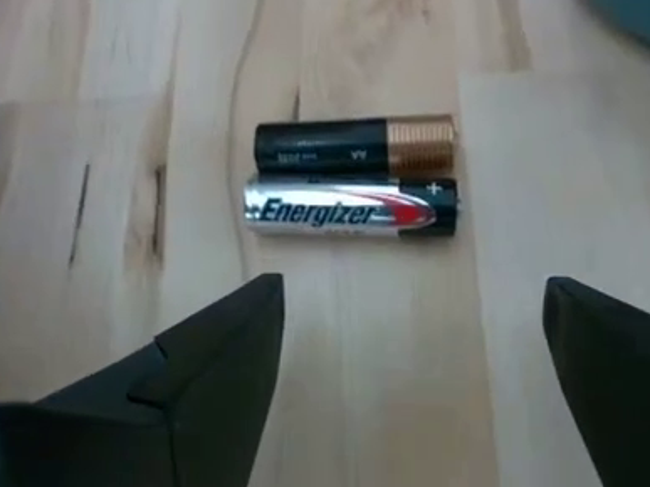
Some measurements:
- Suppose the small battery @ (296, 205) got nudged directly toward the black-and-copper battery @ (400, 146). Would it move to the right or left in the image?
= right
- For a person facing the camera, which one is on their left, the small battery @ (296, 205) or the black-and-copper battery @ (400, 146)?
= the black-and-copper battery
